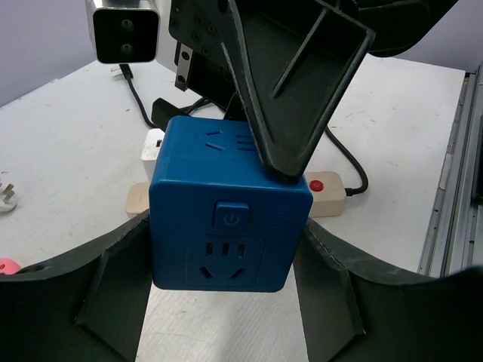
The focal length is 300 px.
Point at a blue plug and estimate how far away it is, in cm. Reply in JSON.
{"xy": [227, 224], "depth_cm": 10.7}
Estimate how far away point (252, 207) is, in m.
0.106
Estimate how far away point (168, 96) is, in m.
0.541
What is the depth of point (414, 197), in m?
0.355
